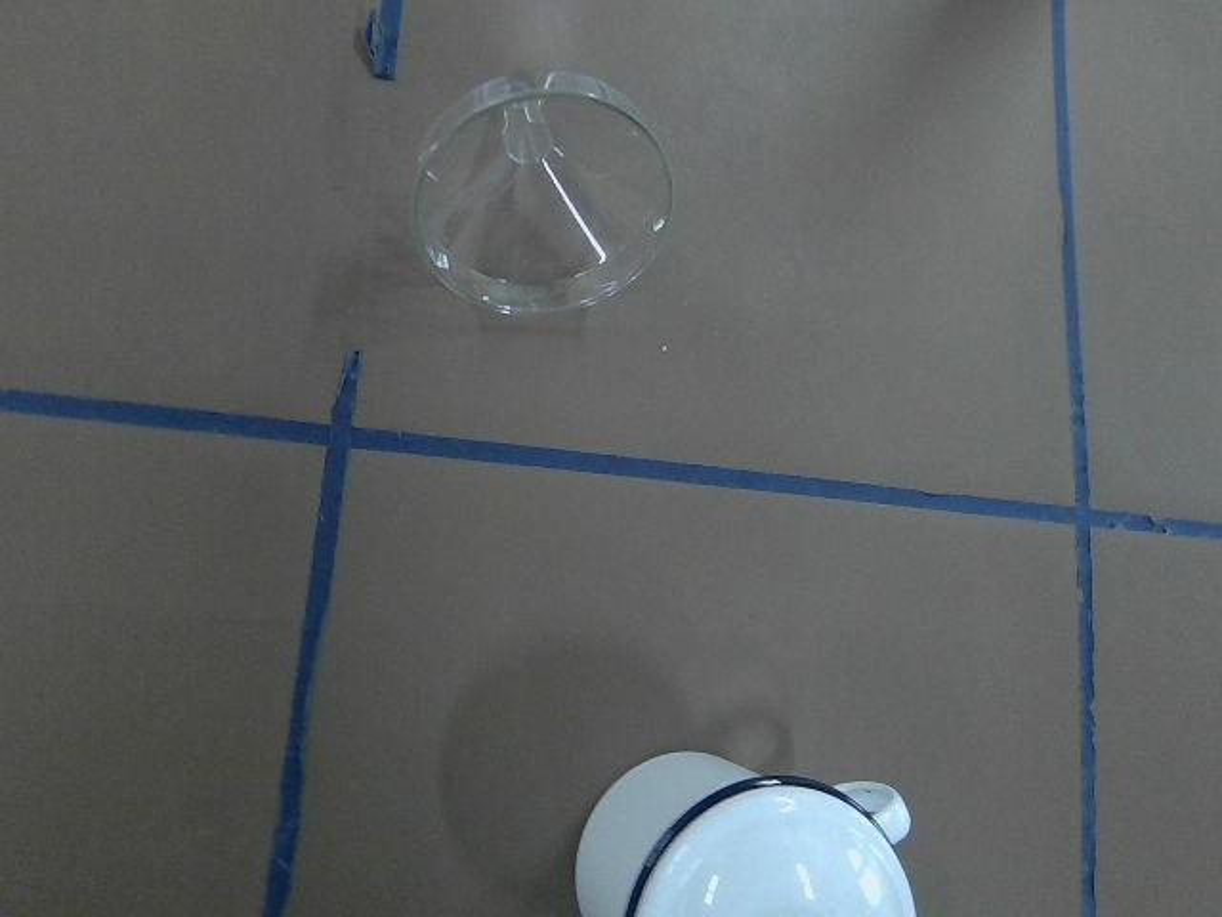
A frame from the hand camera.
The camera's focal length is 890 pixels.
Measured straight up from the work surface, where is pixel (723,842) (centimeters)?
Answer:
10.3
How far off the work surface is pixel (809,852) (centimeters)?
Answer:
10.5
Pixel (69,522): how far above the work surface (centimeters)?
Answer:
0.0
